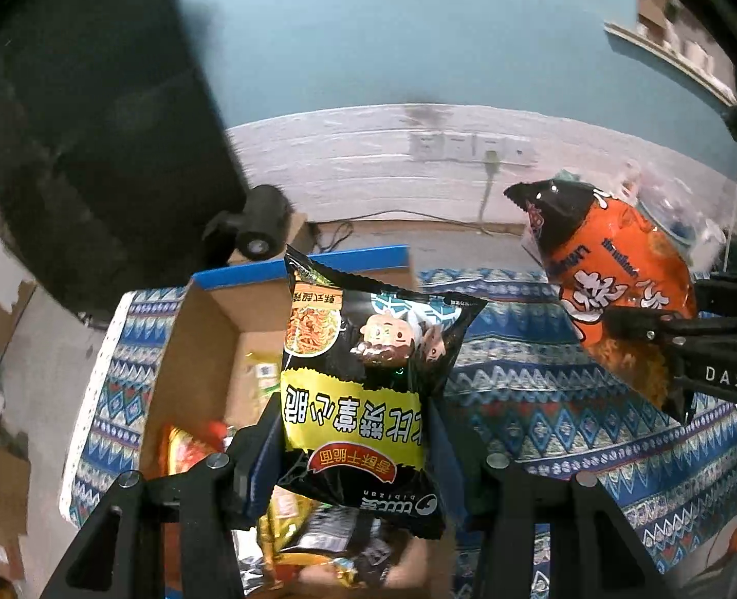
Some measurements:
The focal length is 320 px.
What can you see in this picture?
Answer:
A black and yellow snack packet is held between gripper fingers over an open cardboard box of packaged items, while another gripper at the right holds an orange and black packet above a table with a blue patterned cloth.
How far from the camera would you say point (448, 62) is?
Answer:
roughly 57.1 cm
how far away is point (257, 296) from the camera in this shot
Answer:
roughly 32.0 cm
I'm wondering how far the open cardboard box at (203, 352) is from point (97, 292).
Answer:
roughly 54.3 cm
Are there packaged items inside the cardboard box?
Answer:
Yes, there are several.
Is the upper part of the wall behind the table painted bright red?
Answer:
No, it's light blue.
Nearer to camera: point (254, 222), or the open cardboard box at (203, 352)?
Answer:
the open cardboard box at (203, 352)
